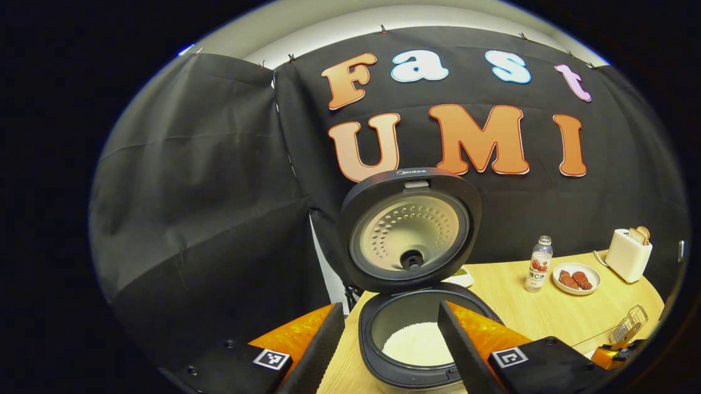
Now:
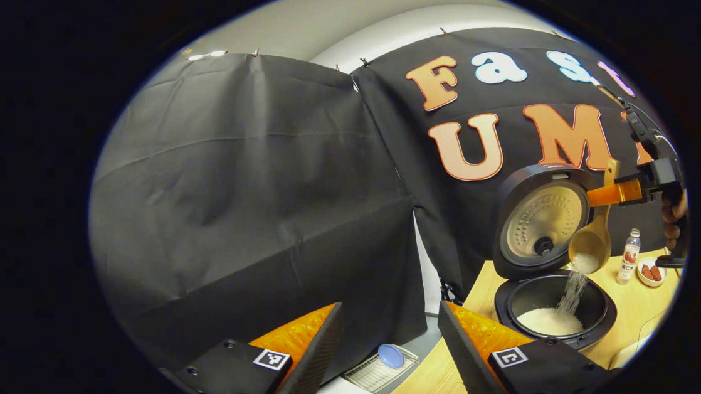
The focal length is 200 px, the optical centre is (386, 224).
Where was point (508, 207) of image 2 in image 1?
[351, 220]
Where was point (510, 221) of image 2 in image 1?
[359, 234]
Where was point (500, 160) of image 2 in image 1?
[396, 162]
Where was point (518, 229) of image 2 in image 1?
[374, 242]
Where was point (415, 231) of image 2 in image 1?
[312, 235]
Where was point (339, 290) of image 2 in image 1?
[227, 297]
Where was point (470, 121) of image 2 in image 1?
[370, 121]
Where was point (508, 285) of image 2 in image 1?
[378, 299]
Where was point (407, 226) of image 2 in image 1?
[302, 230]
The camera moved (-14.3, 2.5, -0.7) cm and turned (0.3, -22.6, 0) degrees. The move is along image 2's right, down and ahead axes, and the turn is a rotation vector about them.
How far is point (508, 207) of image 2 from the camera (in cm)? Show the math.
Match in image 1: (351, 220)
Lens distortion: too large to triangulate
Estimated depth ≈ 28.5 cm
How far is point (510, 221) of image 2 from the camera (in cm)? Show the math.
Match in image 1: (359, 234)
Lens distortion: too large to triangulate
Estimated depth ≈ 30.7 cm
